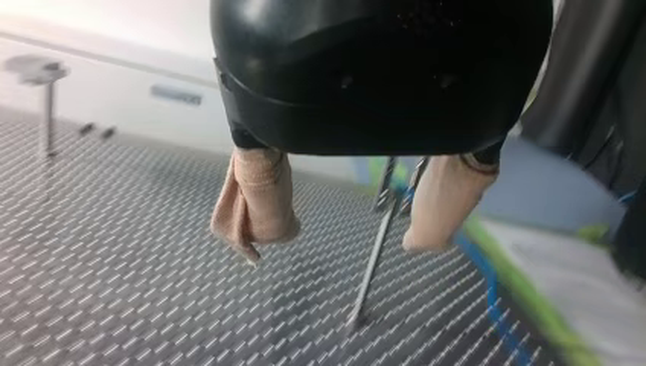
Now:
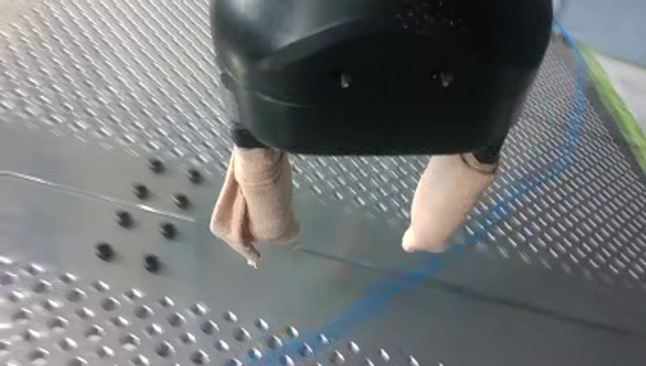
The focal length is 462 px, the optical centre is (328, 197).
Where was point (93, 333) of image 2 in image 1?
out of view
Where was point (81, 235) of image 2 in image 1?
out of view
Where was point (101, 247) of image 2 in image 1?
out of view
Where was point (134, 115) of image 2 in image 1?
out of view
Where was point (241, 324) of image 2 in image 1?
out of view
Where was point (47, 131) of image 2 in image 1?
out of view
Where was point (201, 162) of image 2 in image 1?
out of view
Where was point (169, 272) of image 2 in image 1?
out of view
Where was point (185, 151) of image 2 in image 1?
out of view
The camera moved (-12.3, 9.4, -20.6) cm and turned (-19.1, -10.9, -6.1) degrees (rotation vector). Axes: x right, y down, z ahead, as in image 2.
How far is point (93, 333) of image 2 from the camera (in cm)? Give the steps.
Match in image 1: out of view, so can't triangulate
Depth by eye ≈ 26.3 cm
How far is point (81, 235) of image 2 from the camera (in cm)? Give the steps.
Match in image 1: out of view, so can't triangulate
Depth by eye ≈ 30.6 cm
